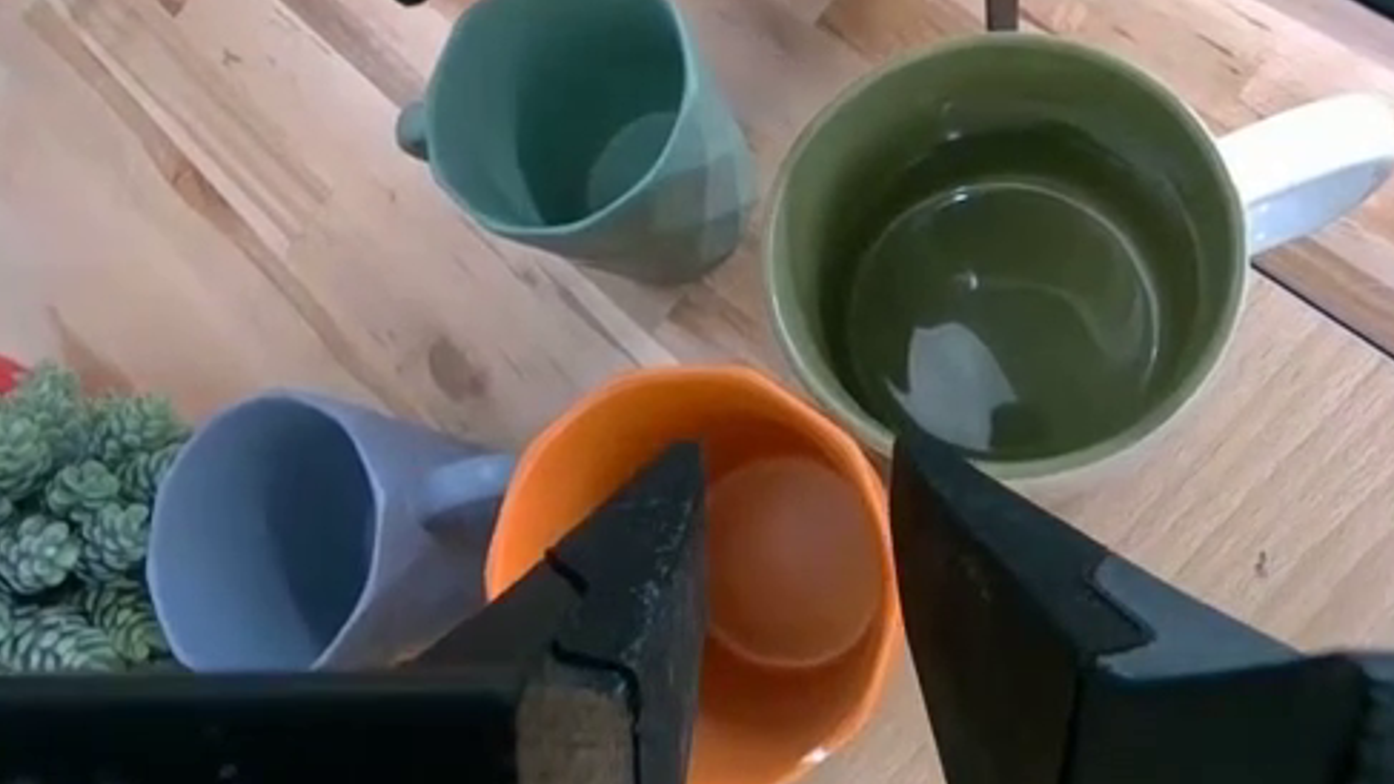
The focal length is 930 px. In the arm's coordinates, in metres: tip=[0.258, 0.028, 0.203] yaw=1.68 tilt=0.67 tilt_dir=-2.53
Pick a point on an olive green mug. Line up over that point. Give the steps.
Olive green mug: at (1017, 258)
Where the gripper would land: (984, 507)
Gap right in the image ≈ 0.017 m
Gap up in the image ≈ 0.072 m
Image right, in the arm's axes = (cos(yaw), sin(yaw)) = (cos(1.68), sin(1.68)) = (-0.109, 0.994)
Image up, in the arm's axes = (-sin(yaw), cos(yaw)) = (-0.994, -0.109)
Move = gap right · image right + gap up · image up = 0.017 · (-0.109, 0.994) + 0.072 · (-0.994, -0.109) = (-0.073, 0.009) m
Goal = tip + move = (0.258, 0.028) + (-0.073, 0.009) = (0.185, 0.037) m
Length of the move = √((-0.073)² + 0.009²) = 0.074 m
Lined up before moving (within 0.02 m)? 0.074 ≥ 0.02, so no
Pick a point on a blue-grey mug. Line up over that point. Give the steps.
Blue-grey mug: at (296, 539)
Where the gripper would land: (984, 507)
Gap right in the image ≈ -0.237 m
Gap up in the image ≈ -0.012 m
Image right, in the arm's axes = (cos(yaw), sin(yaw)) = (cos(1.68), sin(1.68)) = (-0.109, 0.994)
Image up, in the arm's axes = (-sin(yaw), cos(yaw)) = (-0.994, -0.109)
Move = gap right · image right + gap up · image up = -0.237 · (-0.109, 0.994) + (-0.012) · (-0.994, -0.109) = (0.038, -0.234) m
Goal = tip + move = (0.258, 0.028) + (0.038, -0.234) = (0.296, -0.206) m
Length of the move = √(0.038² + (-0.234)²) = 0.237 m
Lined up before moving (within 0.02 m)? 0.237 ≥ 0.02, so no
